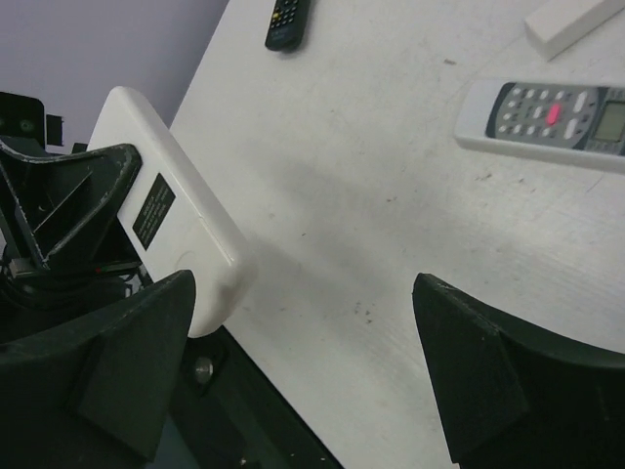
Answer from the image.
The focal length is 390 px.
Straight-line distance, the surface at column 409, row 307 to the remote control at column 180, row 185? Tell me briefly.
That's roughly 0.216m.
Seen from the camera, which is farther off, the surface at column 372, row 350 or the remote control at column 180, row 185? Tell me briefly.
Looks like the surface at column 372, row 350.
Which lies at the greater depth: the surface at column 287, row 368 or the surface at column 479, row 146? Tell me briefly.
My answer is the surface at column 287, row 368.
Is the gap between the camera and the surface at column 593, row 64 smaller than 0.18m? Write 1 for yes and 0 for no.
0
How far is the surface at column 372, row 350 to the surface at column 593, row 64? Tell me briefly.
roughly 0.269m
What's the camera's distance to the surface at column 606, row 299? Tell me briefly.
The surface at column 606, row 299 sits about 0.238m away.
